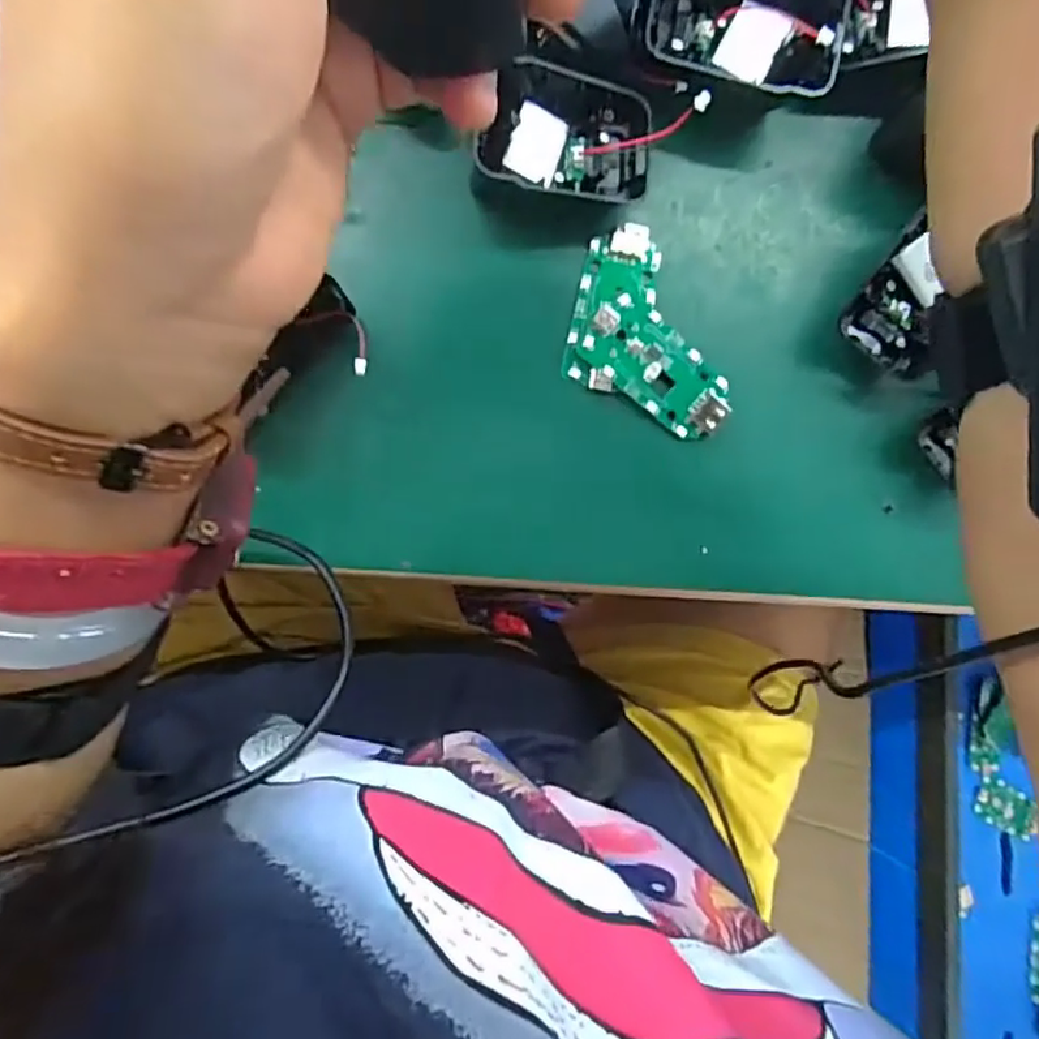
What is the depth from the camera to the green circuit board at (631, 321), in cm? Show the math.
Edges: (594, 237), (698, 439)
Actual size parallel to the image plane ≈ 8.8 cm
Size in pixels = √((698 − 594)² + (439 − 237)²) = 227 px
Focal length ≈ 770 px
Depth = focal length × actual size / size in pixels = 770 × 8.8 / 227 = 29.9 cm
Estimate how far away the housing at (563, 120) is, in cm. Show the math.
Edges: (480, 133), (646, 187)
Actual size parallel to the image plane ≈ 6.6 cm
Size in pixels = √((646 − 480)² + (187 − 133)²) = 175 px
Depth = focal length × actual size / size in pixels = 770 × 6.6 / 175 = 29.0 cm
